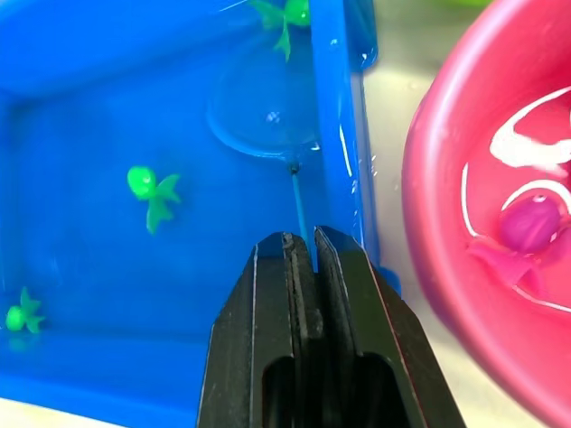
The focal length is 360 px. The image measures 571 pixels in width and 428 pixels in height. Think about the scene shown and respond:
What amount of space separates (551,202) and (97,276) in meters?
0.234

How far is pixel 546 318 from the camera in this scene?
120 millimetres

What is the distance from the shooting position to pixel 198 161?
7.22 inches

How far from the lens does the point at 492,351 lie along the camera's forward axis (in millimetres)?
74

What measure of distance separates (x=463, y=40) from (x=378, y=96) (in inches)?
3.56

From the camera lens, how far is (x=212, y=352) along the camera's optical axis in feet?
0.190

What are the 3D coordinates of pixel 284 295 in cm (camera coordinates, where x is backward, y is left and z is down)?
(-6.4, 0.0, 1.5)

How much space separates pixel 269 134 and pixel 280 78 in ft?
0.091

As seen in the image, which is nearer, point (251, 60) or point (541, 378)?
point (541, 378)

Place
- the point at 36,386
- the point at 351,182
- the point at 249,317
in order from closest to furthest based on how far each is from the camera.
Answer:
the point at 249,317
the point at 351,182
the point at 36,386

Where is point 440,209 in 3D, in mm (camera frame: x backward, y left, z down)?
(-79, -35, -1)

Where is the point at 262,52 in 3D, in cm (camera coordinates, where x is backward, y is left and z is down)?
(-17.0, 1.1, -7.8)

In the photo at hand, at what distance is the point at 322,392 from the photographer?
63 mm

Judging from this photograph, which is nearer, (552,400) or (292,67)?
(552,400)

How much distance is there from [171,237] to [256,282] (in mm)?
138

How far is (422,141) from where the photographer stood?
0.261 ft

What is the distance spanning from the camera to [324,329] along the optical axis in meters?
0.063

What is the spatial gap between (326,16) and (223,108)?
0.083 meters

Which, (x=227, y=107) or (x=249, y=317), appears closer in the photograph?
(x=249, y=317)

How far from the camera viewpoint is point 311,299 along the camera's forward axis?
2.63 inches

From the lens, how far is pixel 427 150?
3.11 inches

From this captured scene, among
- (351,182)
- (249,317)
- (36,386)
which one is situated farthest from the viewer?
(36,386)

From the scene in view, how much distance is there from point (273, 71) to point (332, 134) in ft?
0.265
